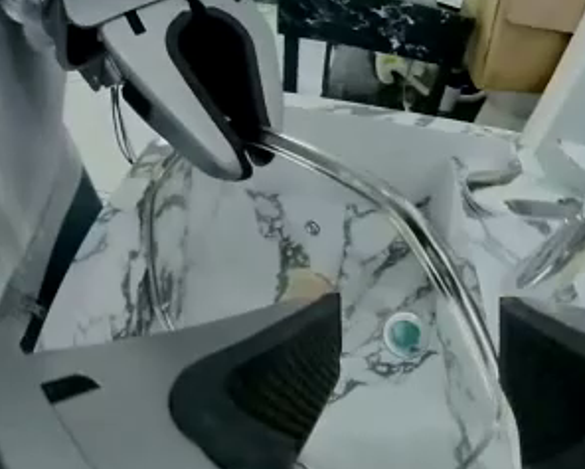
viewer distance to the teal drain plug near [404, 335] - 36.9cm
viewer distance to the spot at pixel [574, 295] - 20.0cm
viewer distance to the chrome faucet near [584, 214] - 13.8cm
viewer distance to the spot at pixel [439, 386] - 32.9cm
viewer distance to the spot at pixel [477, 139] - 32.2cm
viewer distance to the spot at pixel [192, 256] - 41.2cm
